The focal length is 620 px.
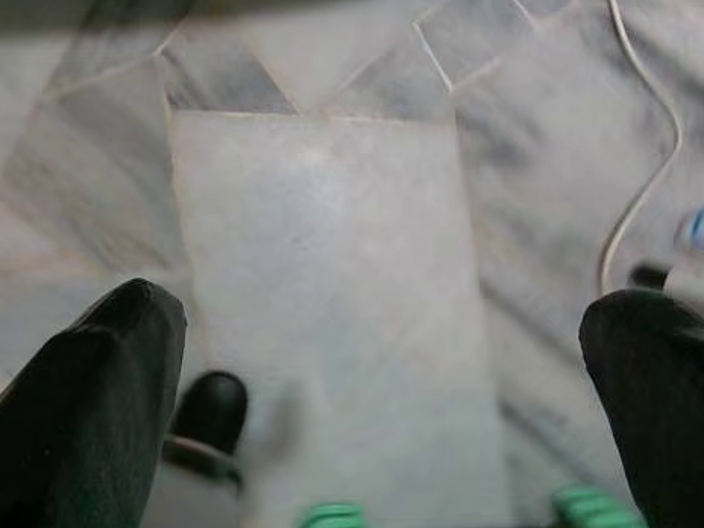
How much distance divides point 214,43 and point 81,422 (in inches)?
24.32

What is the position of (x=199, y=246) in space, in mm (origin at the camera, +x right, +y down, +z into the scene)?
(-157, -18, 627)

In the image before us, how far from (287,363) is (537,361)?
0.901 feet

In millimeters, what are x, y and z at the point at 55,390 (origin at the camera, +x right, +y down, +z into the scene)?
(-32, 14, 65)

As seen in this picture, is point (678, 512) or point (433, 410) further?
point (433, 410)

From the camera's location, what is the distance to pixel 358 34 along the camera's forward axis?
0.64m

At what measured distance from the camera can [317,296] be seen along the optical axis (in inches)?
25.42

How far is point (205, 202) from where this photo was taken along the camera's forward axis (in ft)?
2.05

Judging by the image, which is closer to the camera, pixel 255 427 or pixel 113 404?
pixel 113 404

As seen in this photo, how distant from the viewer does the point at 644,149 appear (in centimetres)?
69.2

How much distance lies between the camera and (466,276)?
0.67 metres

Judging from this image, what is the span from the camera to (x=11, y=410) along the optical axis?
2.47 inches

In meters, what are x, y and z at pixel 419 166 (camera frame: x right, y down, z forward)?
(0.071, -0.104, 0.657)

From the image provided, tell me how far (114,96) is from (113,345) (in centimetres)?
60.3

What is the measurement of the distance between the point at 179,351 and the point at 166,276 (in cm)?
54.4

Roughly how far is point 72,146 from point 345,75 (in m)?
0.29

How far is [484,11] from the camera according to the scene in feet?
2.17

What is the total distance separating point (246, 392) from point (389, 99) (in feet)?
1.12

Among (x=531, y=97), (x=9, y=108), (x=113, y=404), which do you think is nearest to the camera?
(x=113, y=404)

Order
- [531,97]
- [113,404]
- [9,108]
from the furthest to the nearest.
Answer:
[531,97], [9,108], [113,404]

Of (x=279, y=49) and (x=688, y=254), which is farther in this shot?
(x=688, y=254)

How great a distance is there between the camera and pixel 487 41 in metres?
0.66

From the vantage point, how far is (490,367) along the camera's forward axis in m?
0.67
